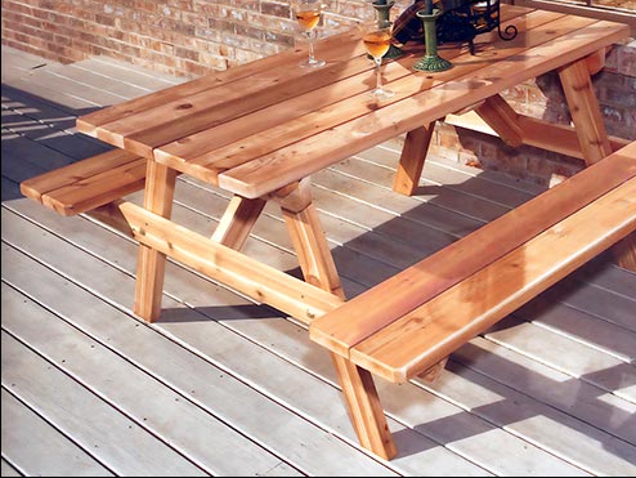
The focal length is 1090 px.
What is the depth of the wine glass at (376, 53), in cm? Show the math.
Opposite edges: (375, 28), (384, 96)
Actual size ≈ 19.4 cm
Size in pixels = √((384 - 375)² + (96 - 28)²) = 69 px
Distance = focal length × actual size / size in pixels = 1090 × 19.4 / 69 = 306.5 cm
